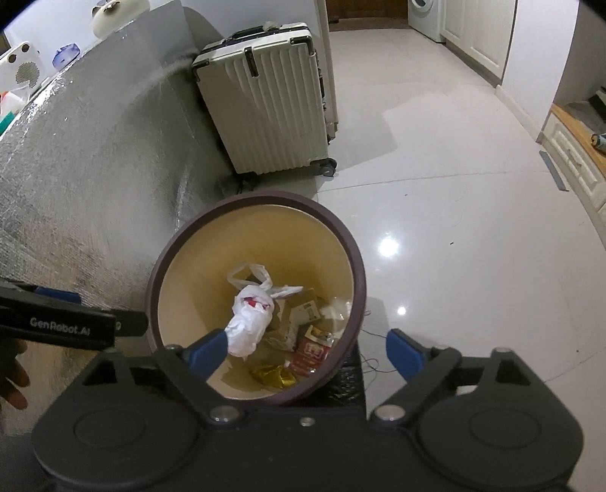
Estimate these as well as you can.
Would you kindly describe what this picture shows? A gripper is held above a round bin with a white plastic bag and other trash inside, on a shiny pale tiled floor with a light-coloured suitcase standing behind it.
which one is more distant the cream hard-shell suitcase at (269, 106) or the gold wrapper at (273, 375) the cream hard-shell suitcase
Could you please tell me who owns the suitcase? The photo can't show who owns it.
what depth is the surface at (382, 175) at 968 mm
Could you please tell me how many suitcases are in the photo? There is one suitcase in the photo.
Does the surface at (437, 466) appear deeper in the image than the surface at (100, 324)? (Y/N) N
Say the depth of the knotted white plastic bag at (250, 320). 347 mm
